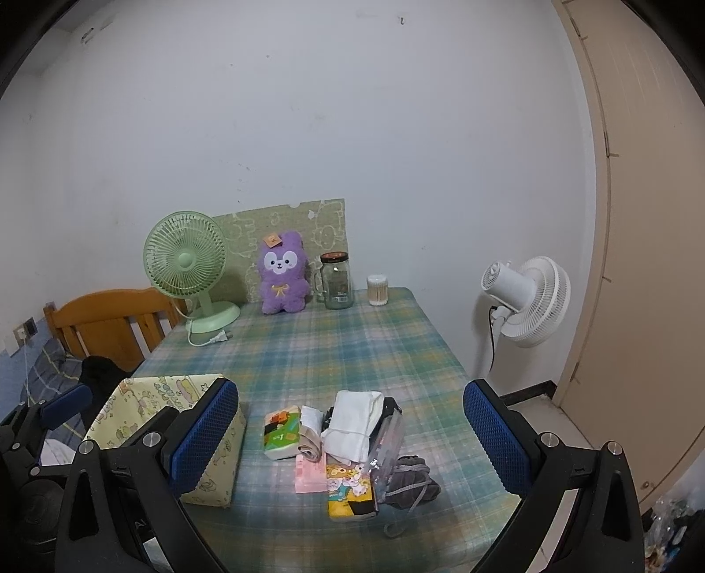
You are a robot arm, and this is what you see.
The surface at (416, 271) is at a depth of 818 millimeters.
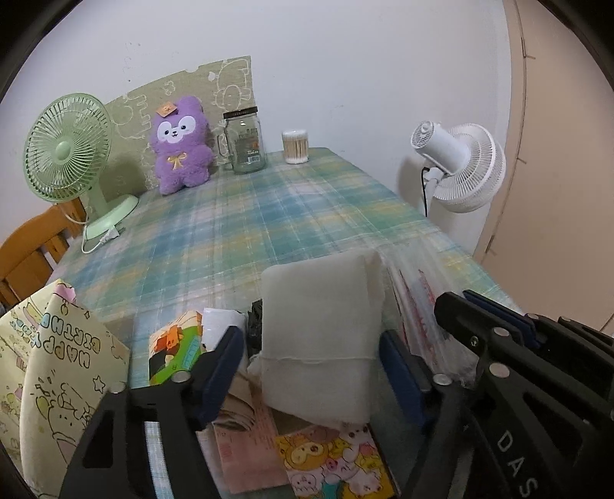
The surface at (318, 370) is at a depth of 103 millimeters.
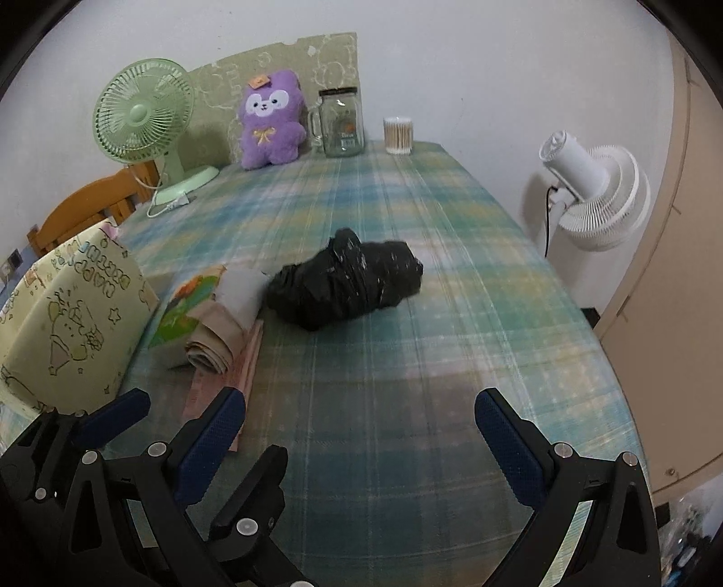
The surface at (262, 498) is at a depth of 80 millimeters.
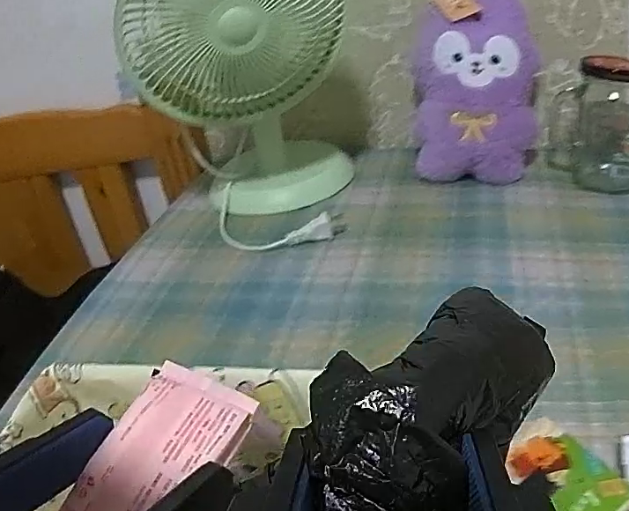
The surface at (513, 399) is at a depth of 119 millimeters.
